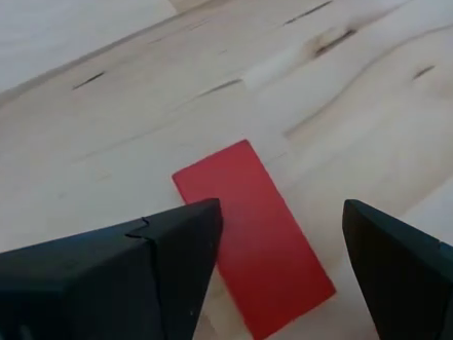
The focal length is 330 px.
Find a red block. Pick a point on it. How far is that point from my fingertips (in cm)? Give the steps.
Where the fingertips would meet: at (277, 216), depth ≈ 11.0 cm
Red block: at (278, 284), depth ≈ 9.3 cm
Forward = object depth - fingertip depth = 9.3 - 11.0 = -1.7 cm
Right of the fingertips ≈ -0.1 cm
Down from the fingertips ≈ 1.6 cm
Total distance = √(forward² + right² + down²) = √((-1.7)² + (-0.1)² + 1.6²) = 2.3 cm
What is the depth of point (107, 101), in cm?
12.0
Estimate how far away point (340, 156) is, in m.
0.12
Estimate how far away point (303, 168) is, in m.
0.12
